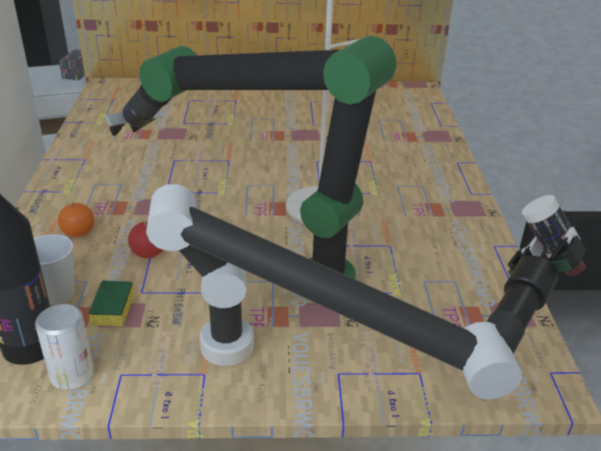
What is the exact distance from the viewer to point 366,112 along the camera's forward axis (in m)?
1.024

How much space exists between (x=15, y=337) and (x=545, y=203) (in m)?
0.834

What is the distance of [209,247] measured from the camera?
0.930m

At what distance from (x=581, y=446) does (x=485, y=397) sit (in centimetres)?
108.1

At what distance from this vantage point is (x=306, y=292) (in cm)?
90.2

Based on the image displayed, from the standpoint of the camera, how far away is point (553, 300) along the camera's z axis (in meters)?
2.230

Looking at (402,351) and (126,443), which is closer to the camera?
(402,351)

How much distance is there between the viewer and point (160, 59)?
1.184 meters

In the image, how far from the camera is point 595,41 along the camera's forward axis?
169.59 inches

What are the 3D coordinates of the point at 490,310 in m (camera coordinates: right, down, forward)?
(0.339, 0.151, 1.215)

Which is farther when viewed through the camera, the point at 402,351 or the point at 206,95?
the point at 206,95

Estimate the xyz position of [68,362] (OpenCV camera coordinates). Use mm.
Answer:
(-342, 203, 1005)

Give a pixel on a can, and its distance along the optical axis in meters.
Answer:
(64, 346), 0.985 meters

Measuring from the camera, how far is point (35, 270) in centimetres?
101.7

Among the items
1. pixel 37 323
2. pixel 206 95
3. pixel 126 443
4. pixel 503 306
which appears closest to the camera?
pixel 503 306

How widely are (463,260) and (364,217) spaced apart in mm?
233

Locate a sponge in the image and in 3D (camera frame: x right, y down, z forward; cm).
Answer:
[111,303], at (-32.2, 13.2, 115.8)

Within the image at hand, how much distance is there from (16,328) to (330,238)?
51.9 centimetres

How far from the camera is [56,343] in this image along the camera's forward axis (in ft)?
3.213
